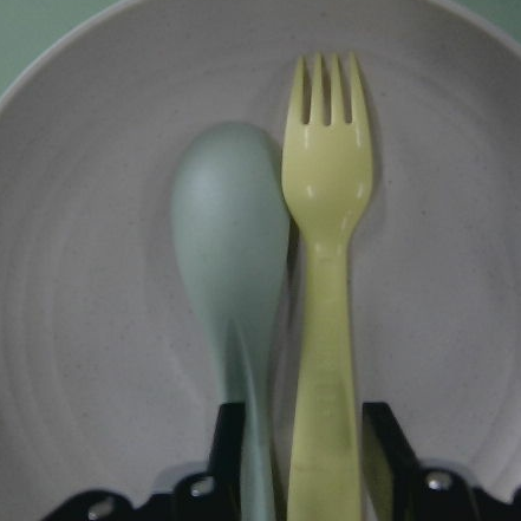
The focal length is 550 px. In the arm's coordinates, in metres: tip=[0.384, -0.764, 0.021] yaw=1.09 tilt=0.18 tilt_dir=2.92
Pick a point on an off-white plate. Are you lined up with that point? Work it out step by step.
Off-white plate: pixel (496, 310)
Spot straight below the gripper: (303, 435)
Error right in the picture ≈ 0.062 m
Error up in the picture ≈ 0.035 m
Picture right, in the arm's axes = (cos(yaw), sin(yaw)) = (cos(1.09), sin(1.09)) = (0.462, 0.887)
Picture up, in the arm's axes = (-sin(yaw), cos(yaw)) = (-0.887, 0.462)
Move = error right × picture right + error up × picture up = 0.062 × (0.462, 0.887) + 0.035 × (-0.887, 0.462) = (-0.002, 0.071) m
Goal = tip + move = (0.384, -0.764) + (-0.002, 0.071) = (0.382, -0.693) m
Distance to move = √((-0.002)² + 0.071²) = 0.071 m
Lined up (within 0.02 m)? 0.071 ≥ 0.02, so no
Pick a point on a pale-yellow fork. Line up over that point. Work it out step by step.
Pale-yellow fork: pixel (329, 190)
Spot straight below the gripper: (303, 435)
Error right in the picture ≈ 0.010 m
Error up in the picture ≈ 0.072 m
Picture right, in the arm's axes = (cos(yaw), sin(yaw)) = (cos(1.09), sin(1.09)) = (0.462, 0.887)
Picture up, in the arm's axes = (-sin(yaw), cos(yaw)) = (-0.887, 0.462)
Move = error right × picture right + error up × picture up = 0.010 × (0.462, 0.887) + 0.072 × (-0.887, 0.462) = (-0.059, 0.042) m
Goal = tip + move = (0.384, -0.764) + (-0.059, 0.042) = (0.325, -0.722) m
Distance to move = √((-0.059)² + 0.042²) = 0.072 m
Lined up before the move (within 0.02 m)? 0.072 ≥ 0.02, so no
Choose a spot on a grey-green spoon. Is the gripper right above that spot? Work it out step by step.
Grey-green spoon: pixel (230, 226)
Spot straight below the gripper: (303, 435)
Error right in the picture ≈ -0.019 m
Error up in the picture ≈ 0.062 m
Picture right, in the arm's axes = (cos(yaw), sin(yaw)) = (cos(1.09), sin(1.09)) = (0.462, 0.887)
Picture up, in the arm's axes = (-sin(yaw), cos(yaw)) = (-0.887, 0.462)
Move = error right × picture right + error up × picture up = -0.019 × (0.462, 0.887) + 0.062 × (-0.887, 0.462) = (-0.064, 0.012) m
Goal = tip + move = (0.384, -0.764) + (-0.064, 0.012) = (0.320, -0.752) m
Distance to move = √((-0.064)² + 0.012²) = 0.065 m
Lined up (within 0.02 m)? 0.065 ≥ 0.02, so no
